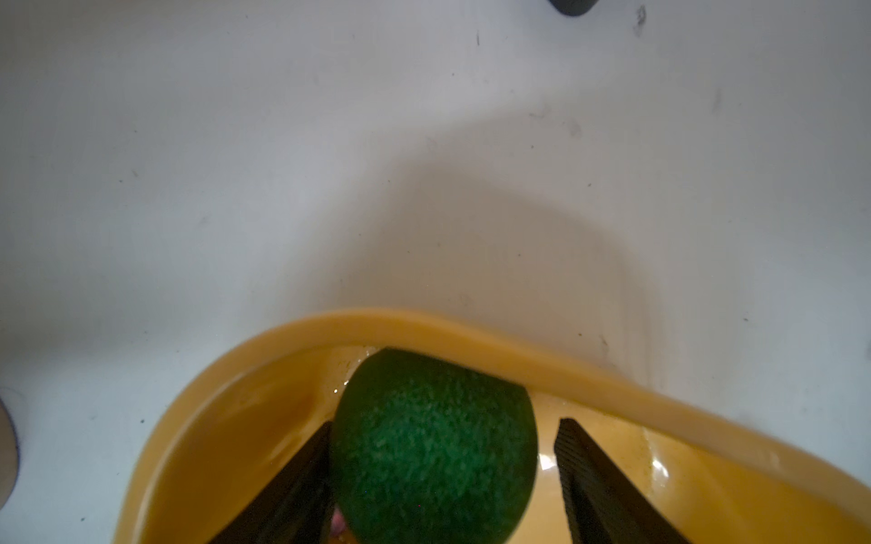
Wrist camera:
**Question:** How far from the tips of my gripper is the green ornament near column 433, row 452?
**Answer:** roughly 22 mm

